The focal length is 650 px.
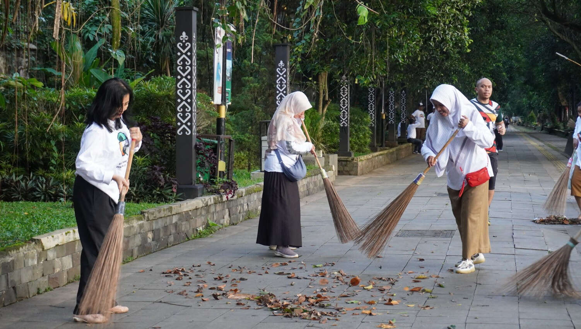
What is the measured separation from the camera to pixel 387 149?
23594 millimetres

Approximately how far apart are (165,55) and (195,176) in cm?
1147

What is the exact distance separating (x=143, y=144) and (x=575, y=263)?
5.73m

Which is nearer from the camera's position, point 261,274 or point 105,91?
point 105,91

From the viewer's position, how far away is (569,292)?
4816 mm

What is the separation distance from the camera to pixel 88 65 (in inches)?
532

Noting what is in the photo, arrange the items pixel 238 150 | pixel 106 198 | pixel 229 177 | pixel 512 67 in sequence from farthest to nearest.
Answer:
pixel 512 67 > pixel 238 150 > pixel 229 177 > pixel 106 198

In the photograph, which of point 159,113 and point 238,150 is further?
point 238,150

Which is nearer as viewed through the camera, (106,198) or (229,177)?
(106,198)

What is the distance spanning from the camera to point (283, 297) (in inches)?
203

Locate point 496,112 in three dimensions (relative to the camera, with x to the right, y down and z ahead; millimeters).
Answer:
(2407, -609, 7656)

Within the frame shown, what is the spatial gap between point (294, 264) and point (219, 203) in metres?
2.62

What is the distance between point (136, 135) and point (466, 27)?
15406 mm

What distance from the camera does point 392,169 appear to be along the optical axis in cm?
1975

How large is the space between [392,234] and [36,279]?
4.31m

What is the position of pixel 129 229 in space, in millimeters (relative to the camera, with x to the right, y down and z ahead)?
(-1624, 653, 6594)

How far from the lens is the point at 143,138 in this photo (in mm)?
9102

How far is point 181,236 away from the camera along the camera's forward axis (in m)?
7.77

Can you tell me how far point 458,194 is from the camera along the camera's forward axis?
602 cm

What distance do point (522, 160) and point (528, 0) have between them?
304 inches

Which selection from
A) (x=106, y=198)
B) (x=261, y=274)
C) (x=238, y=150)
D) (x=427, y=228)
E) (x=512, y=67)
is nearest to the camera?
(x=106, y=198)

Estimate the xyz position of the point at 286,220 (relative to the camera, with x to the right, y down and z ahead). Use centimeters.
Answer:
(-4, 59, 686)

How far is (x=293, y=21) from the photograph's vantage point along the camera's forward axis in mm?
11227
